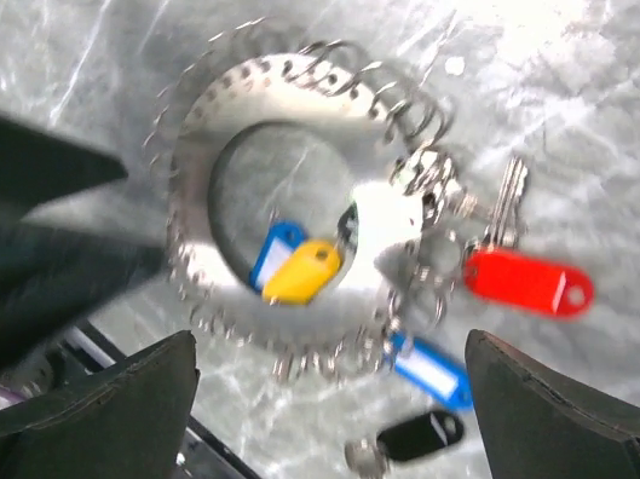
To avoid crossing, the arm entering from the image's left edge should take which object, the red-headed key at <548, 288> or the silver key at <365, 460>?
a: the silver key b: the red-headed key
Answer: a
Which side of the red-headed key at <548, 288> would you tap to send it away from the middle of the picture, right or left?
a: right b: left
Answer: b
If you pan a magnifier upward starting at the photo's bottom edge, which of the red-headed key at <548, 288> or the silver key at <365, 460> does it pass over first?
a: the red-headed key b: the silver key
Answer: b
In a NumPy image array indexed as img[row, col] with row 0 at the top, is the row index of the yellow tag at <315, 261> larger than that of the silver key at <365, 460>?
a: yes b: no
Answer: b
